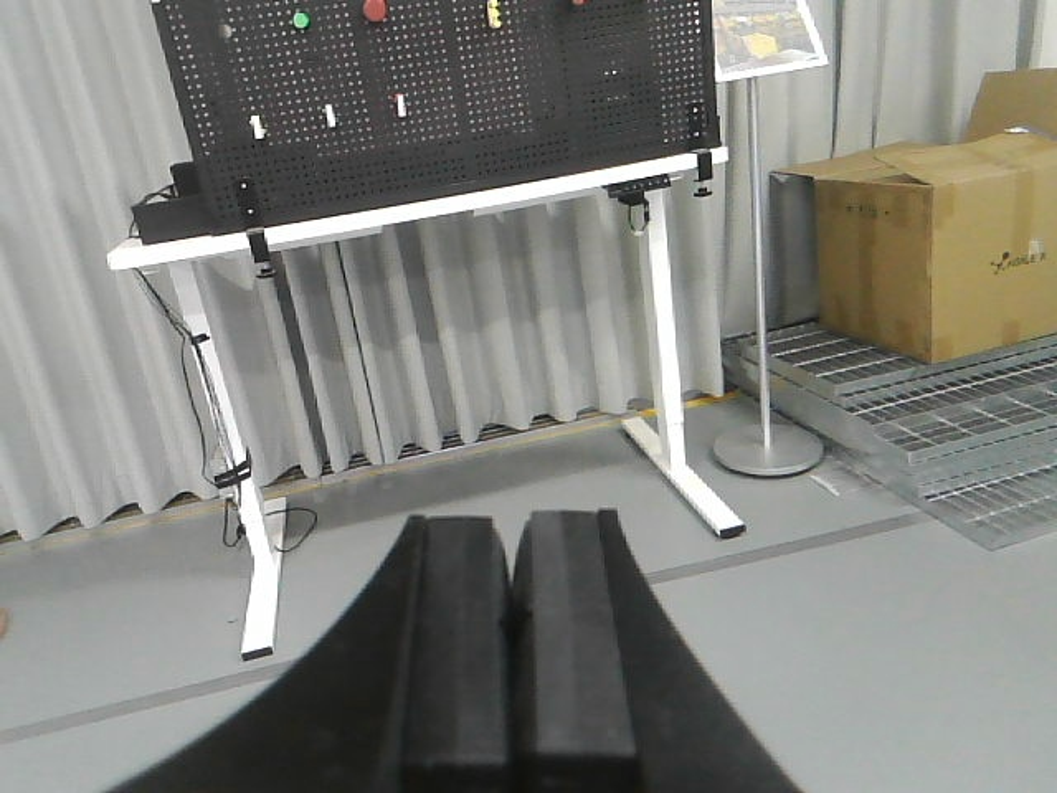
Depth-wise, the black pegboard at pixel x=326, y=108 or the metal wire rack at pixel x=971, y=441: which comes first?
the black pegboard
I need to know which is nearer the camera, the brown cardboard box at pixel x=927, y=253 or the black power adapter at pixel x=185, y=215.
the black power adapter
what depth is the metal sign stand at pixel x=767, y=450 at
82.9 in
